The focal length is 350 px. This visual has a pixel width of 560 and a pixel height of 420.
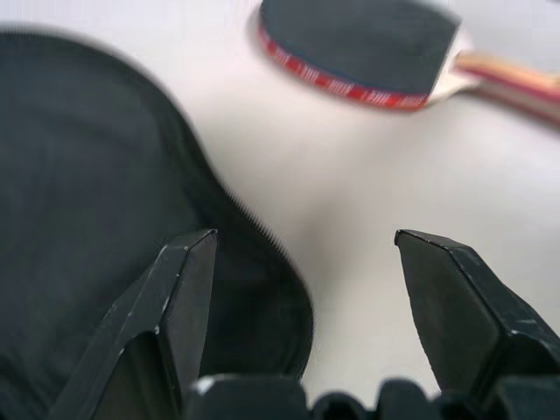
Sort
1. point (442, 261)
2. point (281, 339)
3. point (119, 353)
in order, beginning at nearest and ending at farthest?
1. point (119, 353)
2. point (442, 261)
3. point (281, 339)

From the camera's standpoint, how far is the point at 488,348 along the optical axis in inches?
2.40

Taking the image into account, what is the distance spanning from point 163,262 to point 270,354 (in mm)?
84

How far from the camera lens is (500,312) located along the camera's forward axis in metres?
0.061

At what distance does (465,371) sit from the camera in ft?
0.219

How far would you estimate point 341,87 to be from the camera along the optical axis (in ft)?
0.755

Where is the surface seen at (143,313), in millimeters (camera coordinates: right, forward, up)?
(-24, 61, -18)

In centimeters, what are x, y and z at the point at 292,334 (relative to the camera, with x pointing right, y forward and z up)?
(0.5, 14.3, -5.1)

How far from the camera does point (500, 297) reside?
64 mm

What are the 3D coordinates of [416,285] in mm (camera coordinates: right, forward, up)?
(36, 91, -20)

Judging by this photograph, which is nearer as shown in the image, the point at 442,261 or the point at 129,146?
the point at 442,261

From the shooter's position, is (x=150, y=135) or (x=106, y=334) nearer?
(x=106, y=334)

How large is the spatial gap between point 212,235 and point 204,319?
0.092 feet

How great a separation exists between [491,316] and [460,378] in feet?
0.053

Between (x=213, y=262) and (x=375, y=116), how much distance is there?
7.05 inches

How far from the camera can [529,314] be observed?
0.062 metres

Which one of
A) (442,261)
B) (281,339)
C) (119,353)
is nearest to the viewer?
(119,353)

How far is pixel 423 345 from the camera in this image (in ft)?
0.275

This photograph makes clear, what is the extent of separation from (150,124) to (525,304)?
18.5 centimetres

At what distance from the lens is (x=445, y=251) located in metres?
0.077

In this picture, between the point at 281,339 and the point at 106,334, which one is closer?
the point at 106,334

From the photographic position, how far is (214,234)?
0.107m
